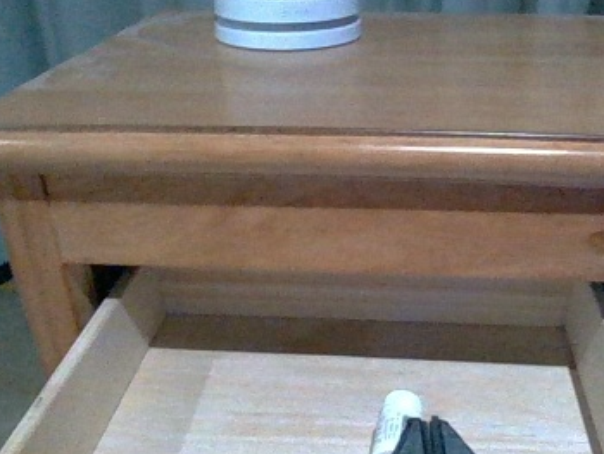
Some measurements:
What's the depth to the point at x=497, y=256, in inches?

I'd say 15.7 inches.

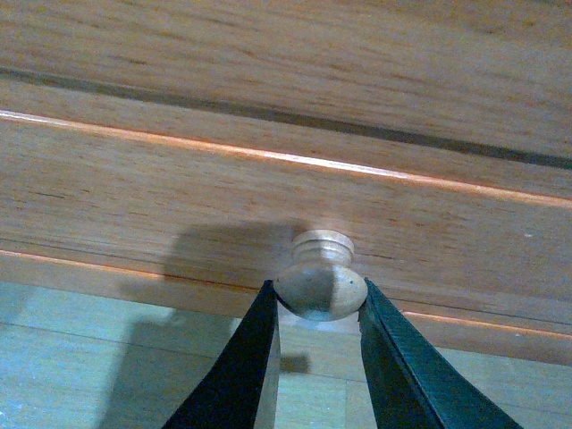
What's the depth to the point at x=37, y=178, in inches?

I'd say 3.6 inches.

